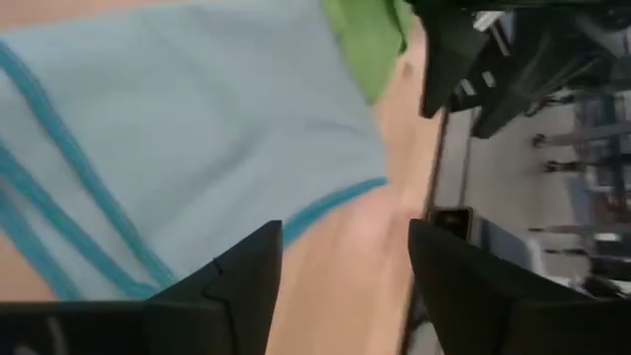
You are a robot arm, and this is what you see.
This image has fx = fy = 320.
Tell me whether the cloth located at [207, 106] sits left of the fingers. yes
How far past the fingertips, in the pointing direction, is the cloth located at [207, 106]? It's 9.8cm.
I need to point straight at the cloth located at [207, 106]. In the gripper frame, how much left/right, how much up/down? It's 7.7cm left and 3.2cm up.
